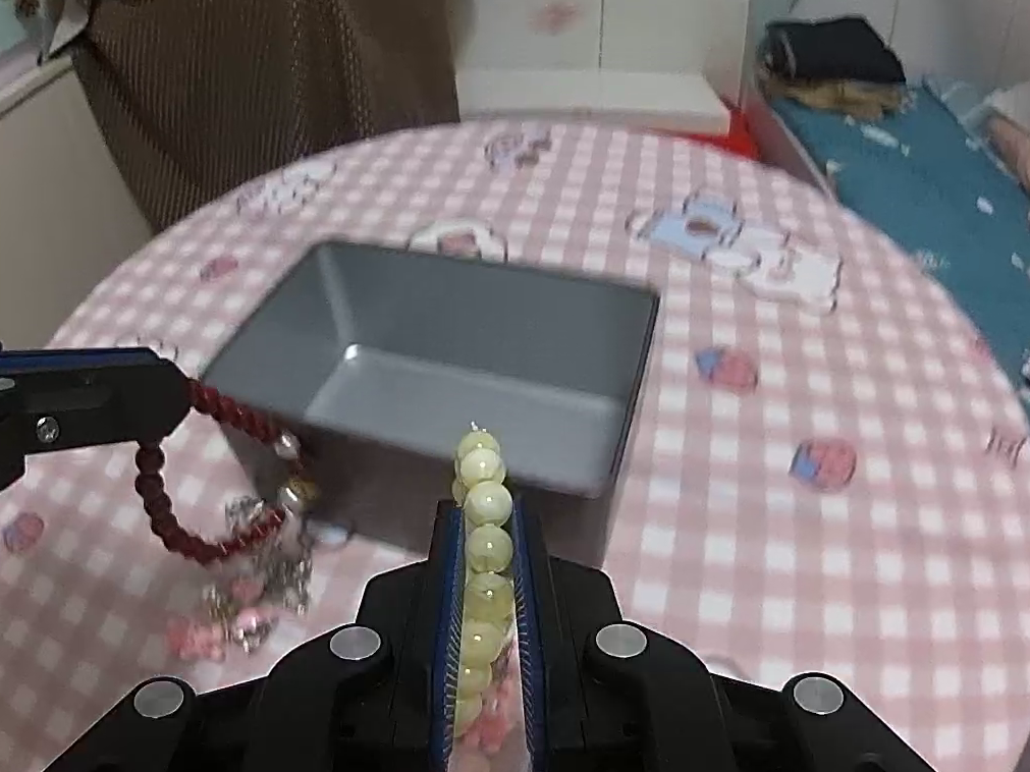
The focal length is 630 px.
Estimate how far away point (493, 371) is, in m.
0.28
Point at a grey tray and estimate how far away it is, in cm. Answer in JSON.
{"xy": [378, 349], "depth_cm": 30.4}
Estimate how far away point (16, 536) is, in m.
0.23
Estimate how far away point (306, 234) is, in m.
0.39
